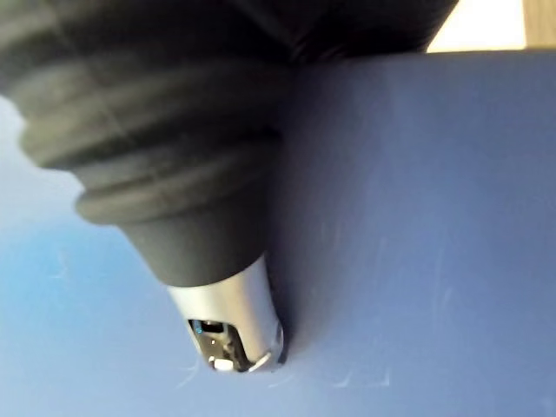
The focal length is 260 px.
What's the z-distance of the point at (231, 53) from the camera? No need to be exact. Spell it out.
fifty-two millimetres
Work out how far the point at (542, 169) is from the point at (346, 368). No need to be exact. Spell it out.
eighty-three millimetres
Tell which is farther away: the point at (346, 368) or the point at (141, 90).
the point at (346, 368)
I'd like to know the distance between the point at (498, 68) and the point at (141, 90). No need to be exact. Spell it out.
ninety-three millimetres
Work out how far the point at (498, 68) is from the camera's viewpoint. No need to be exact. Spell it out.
seventy-one millimetres
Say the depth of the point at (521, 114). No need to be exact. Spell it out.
seventy-one millimetres
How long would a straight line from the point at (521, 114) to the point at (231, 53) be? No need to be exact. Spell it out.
eighty-one millimetres
